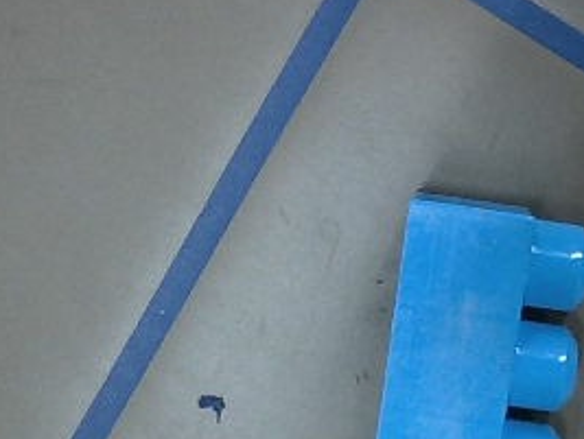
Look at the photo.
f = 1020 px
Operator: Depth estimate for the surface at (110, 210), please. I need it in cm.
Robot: Roughly 34.7 centimetres.
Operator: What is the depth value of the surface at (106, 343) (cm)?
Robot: Roughly 35.2 centimetres.
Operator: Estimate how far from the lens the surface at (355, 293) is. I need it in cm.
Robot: Roughly 33.4 centimetres.
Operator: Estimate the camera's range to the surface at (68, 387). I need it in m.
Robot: Roughly 0.355 metres.
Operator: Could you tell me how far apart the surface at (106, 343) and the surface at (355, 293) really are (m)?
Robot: Roughly 0.085 metres.
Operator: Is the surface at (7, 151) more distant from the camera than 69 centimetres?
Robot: No.
